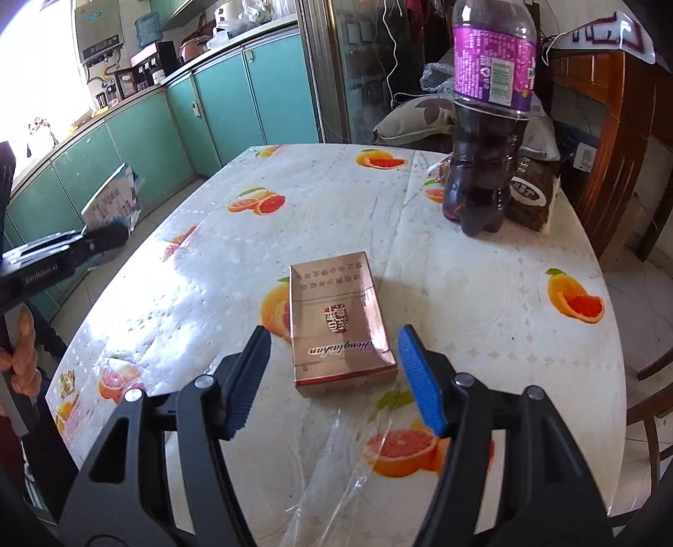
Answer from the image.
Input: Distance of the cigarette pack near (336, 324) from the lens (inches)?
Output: Looks like 5.7 inches.
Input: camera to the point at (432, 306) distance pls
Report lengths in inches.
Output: I'd estimate 6.7 inches.
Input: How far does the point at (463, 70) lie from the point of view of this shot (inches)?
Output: Close to 4.8 inches.
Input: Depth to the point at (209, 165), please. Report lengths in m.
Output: 1.342 metres from the camera.
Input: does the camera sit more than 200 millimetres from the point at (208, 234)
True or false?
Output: true
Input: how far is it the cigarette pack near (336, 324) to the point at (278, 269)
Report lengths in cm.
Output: About 8.7 centimetres.
